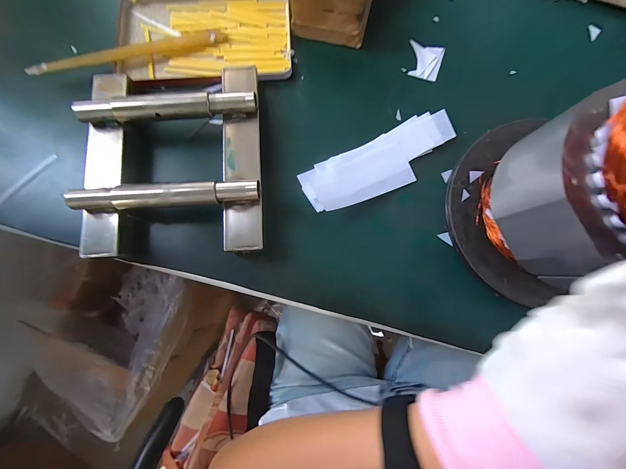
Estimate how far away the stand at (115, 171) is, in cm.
27.5
